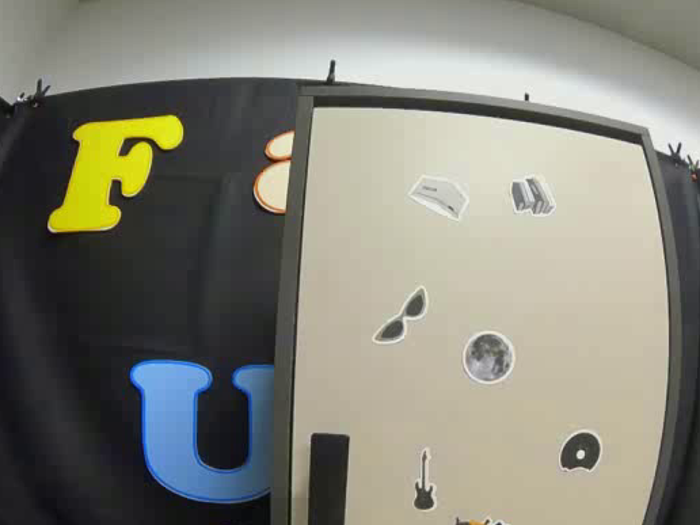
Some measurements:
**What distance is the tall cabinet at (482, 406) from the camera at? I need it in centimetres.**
35.2 cm

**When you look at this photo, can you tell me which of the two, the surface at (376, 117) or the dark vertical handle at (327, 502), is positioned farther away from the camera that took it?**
the surface at (376, 117)

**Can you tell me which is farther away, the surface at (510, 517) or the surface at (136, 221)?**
the surface at (136, 221)

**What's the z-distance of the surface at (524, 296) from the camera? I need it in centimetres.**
37.9 cm

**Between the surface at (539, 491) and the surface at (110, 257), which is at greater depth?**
the surface at (110, 257)

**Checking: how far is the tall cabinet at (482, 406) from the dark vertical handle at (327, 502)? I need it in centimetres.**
16.8 cm

